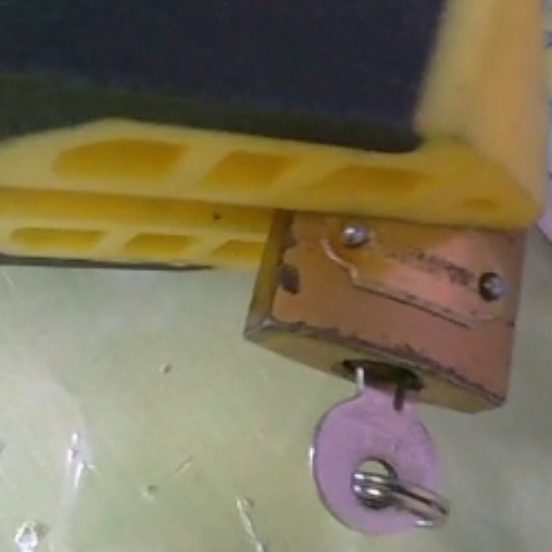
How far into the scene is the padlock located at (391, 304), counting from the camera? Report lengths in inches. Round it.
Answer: 4
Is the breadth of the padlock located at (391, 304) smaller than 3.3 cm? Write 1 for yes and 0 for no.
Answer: 1
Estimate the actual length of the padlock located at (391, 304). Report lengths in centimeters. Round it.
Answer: 3
